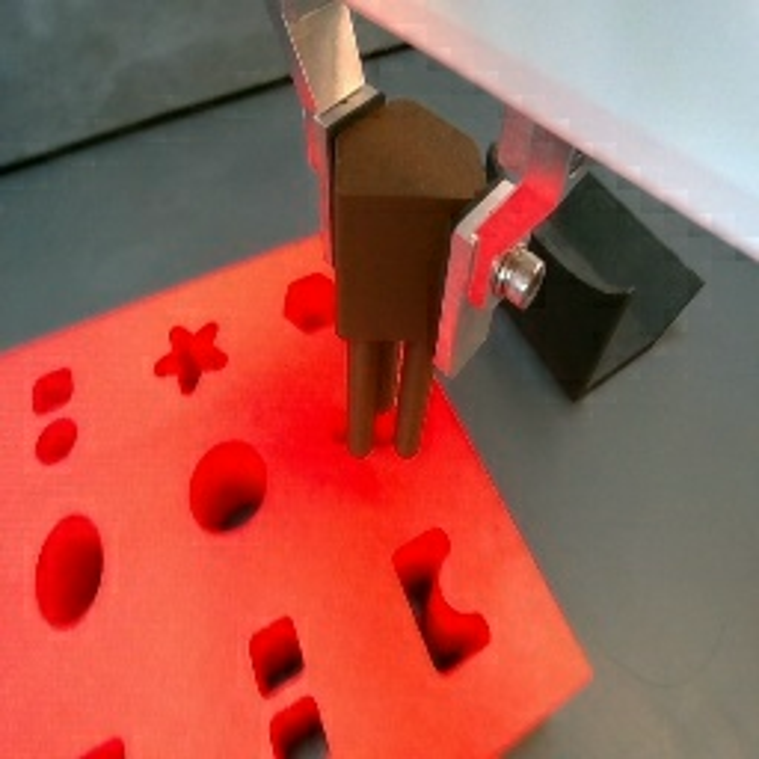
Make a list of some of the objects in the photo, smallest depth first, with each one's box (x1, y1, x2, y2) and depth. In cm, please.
red shape sorting board: [0, 240, 590, 759]; 19.7 cm
black curved block: [504, 175, 703, 400]; 34.4 cm

